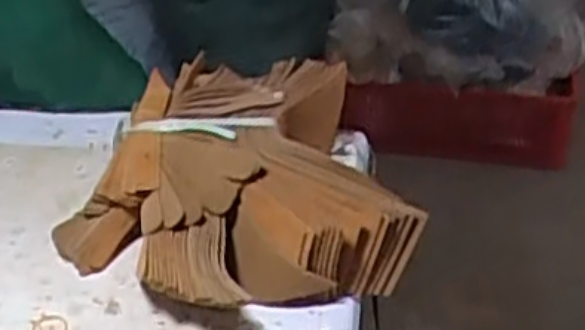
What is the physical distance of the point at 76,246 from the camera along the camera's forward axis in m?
0.583

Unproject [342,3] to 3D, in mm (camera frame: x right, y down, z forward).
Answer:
(114, -371, 2185)

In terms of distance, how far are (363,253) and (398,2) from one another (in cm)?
173.1

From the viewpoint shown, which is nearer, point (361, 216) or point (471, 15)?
point (361, 216)

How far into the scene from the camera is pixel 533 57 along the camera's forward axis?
81.89 inches

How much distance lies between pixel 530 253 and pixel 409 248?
1.510m

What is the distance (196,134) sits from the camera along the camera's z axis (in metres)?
0.598

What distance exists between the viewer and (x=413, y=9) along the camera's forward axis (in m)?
1.972

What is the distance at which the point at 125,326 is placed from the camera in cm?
53.2

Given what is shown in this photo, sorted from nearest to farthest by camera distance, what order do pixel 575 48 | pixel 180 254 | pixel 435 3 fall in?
pixel 180 254 < pixel 435 3 < pixel 575 48

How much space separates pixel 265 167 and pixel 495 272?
1446mm

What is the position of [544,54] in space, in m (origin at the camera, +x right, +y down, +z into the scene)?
(0.551, -0.242, 2.108)

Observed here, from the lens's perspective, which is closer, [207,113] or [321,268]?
[321,268]

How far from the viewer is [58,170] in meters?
0.668

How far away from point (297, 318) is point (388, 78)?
5.271 ft

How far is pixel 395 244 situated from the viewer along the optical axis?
1.811ft

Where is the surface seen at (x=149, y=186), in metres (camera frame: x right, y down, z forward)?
(-0.087, 0.013, 0.565)

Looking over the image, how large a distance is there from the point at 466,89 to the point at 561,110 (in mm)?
233

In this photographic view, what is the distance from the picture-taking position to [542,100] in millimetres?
2076

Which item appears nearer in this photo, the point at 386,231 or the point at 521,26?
the point at 386,231

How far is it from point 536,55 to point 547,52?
4.7 cm

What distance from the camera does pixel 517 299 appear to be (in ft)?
6.383

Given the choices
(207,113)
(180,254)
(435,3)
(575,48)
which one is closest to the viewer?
(180,254)
